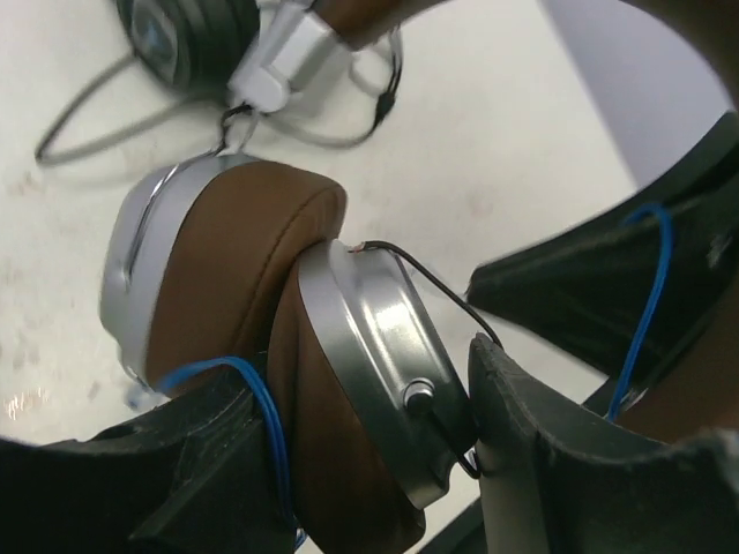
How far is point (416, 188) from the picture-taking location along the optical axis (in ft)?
1.504

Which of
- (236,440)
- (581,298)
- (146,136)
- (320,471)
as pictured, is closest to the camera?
(236,440)

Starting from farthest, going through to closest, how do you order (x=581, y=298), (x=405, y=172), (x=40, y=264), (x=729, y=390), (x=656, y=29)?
1. (x=656, y=29)
2. (x=405, y=172)
3. (x=40, y=264)
4. (x=581, y=298)
5. (x=729, y=390)

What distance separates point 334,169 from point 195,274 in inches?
12.50

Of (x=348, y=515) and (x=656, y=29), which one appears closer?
(x=348, y=515)

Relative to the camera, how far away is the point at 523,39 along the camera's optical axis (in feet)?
1.898

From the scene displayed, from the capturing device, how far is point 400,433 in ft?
0.333

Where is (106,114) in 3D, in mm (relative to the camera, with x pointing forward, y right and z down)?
(363, -183, -113)

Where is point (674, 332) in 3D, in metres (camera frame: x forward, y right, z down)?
(0.176, 0.113, 0.021)

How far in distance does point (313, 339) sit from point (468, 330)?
353 millimetres

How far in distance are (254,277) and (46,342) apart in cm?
26.2

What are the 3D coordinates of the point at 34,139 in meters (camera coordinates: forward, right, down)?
(0.340, -0.218, -0.090)

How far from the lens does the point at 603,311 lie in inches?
7.37

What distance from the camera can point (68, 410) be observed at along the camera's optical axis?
31.0 cm

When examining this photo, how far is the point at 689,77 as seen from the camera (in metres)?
0.562

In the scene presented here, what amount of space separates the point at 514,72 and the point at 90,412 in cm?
51.9

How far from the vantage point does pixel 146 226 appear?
0.435 ft

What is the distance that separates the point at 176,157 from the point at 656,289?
33.1 centimetres

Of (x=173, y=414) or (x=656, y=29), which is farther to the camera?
(x=656, y=29)

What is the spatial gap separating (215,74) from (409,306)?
0.289 m

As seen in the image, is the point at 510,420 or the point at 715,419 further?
the point at 715,419

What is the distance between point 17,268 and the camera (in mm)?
319

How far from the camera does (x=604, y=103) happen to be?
0.651m
